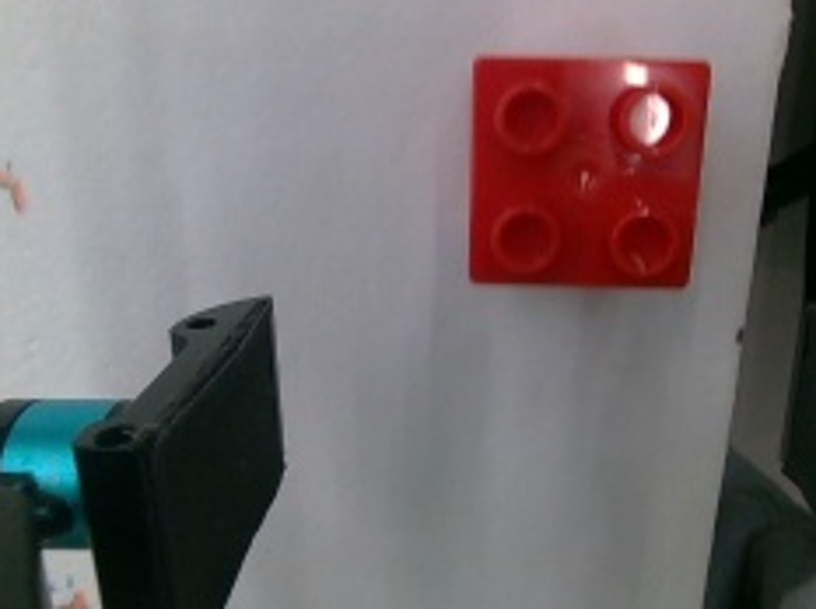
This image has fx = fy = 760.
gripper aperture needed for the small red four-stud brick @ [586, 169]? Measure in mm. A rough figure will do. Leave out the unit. 31
